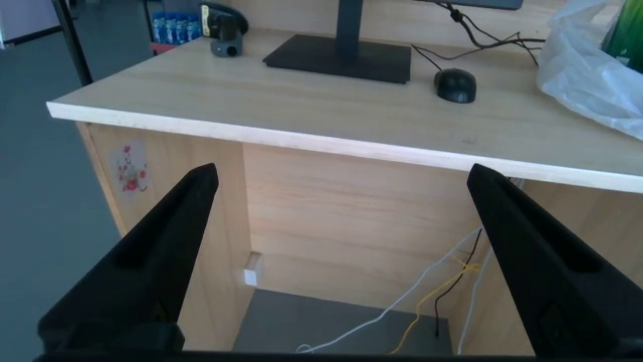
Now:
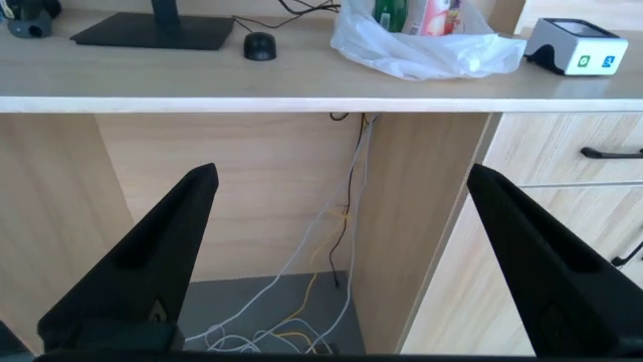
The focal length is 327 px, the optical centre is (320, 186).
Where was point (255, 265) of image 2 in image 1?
[354, 293]
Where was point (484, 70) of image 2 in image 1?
out of view
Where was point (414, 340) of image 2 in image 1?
out of view
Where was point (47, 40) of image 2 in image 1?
[240, 60]
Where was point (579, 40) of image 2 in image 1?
out of view
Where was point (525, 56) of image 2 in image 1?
out of view
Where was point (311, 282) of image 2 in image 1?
[412, 324]
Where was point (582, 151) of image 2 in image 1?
out of view
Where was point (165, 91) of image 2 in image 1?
[377, 134]
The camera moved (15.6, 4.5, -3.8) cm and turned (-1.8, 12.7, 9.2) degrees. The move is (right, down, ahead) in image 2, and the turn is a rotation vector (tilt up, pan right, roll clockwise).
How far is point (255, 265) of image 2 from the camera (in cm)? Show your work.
Same point in image 1: (354, 293)
Lens distortion: small
Corrected for the turn = (354, 293) rotated by (1.8, -12.7, -9.2) degrees = (297, 280)
Parallax in x = 297 - 255 = 42 px
Pixels from centre = 297 - 320 = -23 px
Depth = (focal length * move right - pixels from centre * move ahead) / parallax = (327 * 15.6 - (-23) * (-3.8)) / 42 = (5101.2 - 87.4) / 42 = 5013.8 / 42 = 119.4 cm
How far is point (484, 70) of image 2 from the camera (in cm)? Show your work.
Same point in image 1: out of view, so can't triangulate
Depth ≈ 44.3 cm
